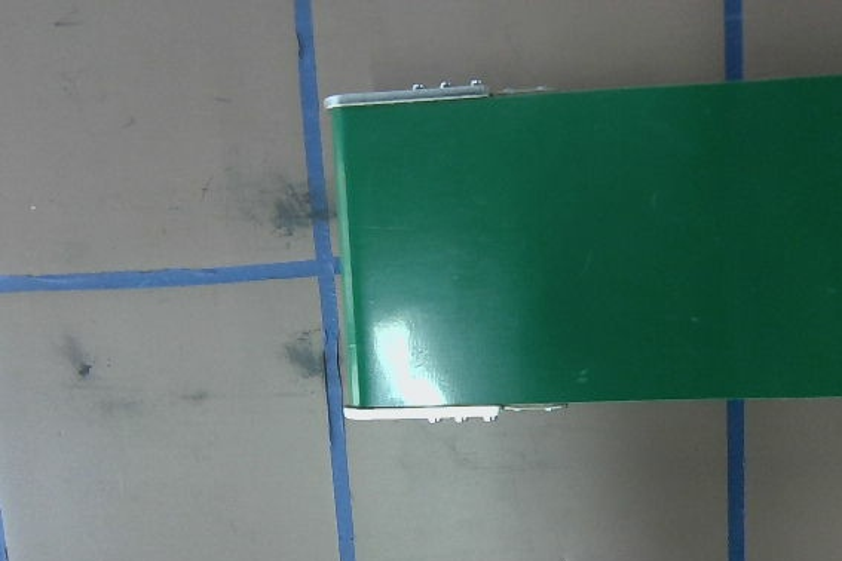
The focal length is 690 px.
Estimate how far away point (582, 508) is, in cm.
42.1
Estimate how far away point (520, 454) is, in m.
0.420
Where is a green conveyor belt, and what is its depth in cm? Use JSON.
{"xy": [639, 239], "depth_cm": 33.4}
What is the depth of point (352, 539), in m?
0.437
